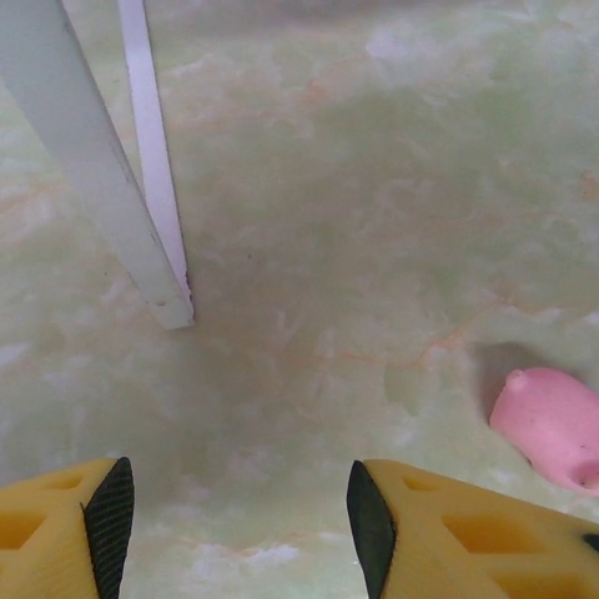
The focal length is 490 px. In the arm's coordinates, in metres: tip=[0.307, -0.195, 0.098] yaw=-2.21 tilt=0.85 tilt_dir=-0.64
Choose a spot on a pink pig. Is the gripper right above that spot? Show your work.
Pink pig: at (573, 436)
Going straight down, the gripper lands at: (241, 461)
Gap right in the picture ≈ 0.103 m
Gap up in the picture ≈ 0.008 m
Picture right, in the arm's axes = (cos(yaw), sin(yaw)) = (cos(-2.21), sin(-2.21)) = (-0.597, -0.803)
Picture up, in the arm's axes = (-sin(yaw), cos(yaw)) = (0.803, -0.597)
Move = gap right × picture right + gap up × picture up = 0.103 × (-0.597, -0.803) + 0.008 × (0.803, -0.597) = (-0.055, -0.087) m
New position = tip + move = (0.307, -0.195) + (-0.055, -0.087) = (0.252, -0.282) m
Distance to move = √((-0.055)² + (-0.087)²) = 0.103 m
Lined up (within 0.02 m)? 0.103 ≥ 0.02, so no
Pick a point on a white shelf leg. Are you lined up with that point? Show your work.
White shelf leg: at (26, 36)
Going straight down, the gripper lands at: (241, 461)
Gap right in the picture ≈ -0.027 m
Gap up in the picture ≈ 0.047 m
Picture right, in the arm's axes = (cos(yaw), sin(yaw)) = (cos(-2.21), sin(-2.21)) = (-0.597, -0.803)
Picture up, in the arm's axes = (-sin(yaw), cos(yaw)) = (0.803, -0.597)
Move = gap right × picture right + gap up × picture up = -0.027 × (-0.597, -0.803) + 0.047 × (0.803, -0.597) = (0.054, -0.006) m
New position = tip + move = (0.307, -0.195) + (0.054, -0.006) = (0.361, -0.201) m
Distance to move = √(0.054² + (-0.006)²) = 0.054 m
Lined up (within 0.02 m)? 0.054 ≥ 0.02, so no
